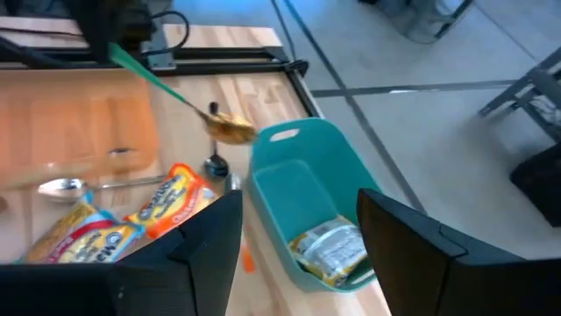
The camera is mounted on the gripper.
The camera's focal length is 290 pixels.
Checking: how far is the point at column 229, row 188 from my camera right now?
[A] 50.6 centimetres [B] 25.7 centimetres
[A]
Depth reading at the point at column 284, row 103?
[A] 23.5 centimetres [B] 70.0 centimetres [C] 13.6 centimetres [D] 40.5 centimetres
[B]
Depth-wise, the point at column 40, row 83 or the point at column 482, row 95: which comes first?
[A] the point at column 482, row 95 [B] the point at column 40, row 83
[B]
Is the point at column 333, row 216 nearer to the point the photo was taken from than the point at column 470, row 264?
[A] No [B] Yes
[A]
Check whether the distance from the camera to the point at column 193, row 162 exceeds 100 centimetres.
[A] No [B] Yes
[A]
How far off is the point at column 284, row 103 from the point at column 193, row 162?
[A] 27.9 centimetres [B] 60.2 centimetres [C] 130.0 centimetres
[A]
